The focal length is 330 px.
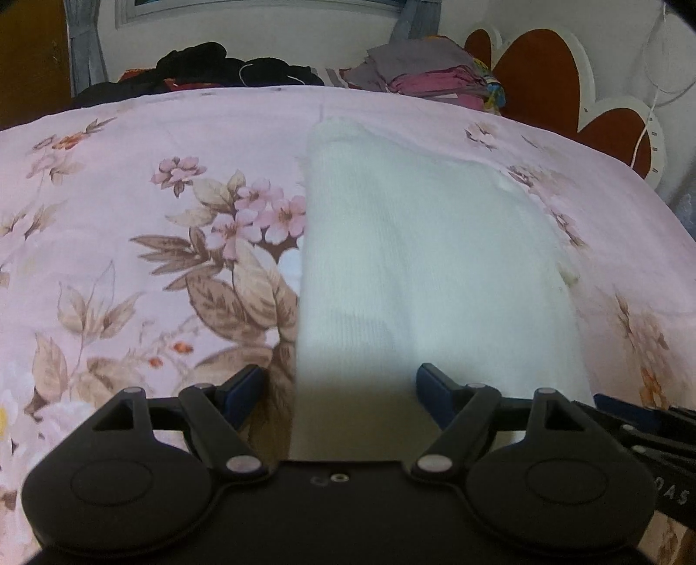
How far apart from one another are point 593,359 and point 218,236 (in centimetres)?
28.8

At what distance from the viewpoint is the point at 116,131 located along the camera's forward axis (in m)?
0.28

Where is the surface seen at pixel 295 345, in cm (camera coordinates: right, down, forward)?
(-2.3, 2.6, 16.2)

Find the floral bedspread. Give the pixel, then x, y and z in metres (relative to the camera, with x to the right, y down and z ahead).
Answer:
[131,209], at (-0.163, -0.066, 0.206)

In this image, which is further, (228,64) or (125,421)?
(228,64)

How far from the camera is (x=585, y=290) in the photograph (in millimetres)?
233

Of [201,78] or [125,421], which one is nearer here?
[125,421]

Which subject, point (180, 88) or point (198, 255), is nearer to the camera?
point (198, 255)

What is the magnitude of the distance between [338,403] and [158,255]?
0.15 m

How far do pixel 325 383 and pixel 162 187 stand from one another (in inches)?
8.25

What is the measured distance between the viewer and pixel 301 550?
0.125 ft

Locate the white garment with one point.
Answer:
(426,278)

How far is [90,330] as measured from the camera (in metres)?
0.14

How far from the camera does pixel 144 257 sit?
0.18 meters

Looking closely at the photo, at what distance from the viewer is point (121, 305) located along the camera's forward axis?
156mm

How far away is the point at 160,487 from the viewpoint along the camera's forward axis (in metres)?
0.05

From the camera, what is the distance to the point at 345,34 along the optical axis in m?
1.36

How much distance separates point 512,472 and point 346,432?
0.09 metres

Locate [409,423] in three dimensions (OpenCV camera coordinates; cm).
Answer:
(3.1, 5.9, 13.6)
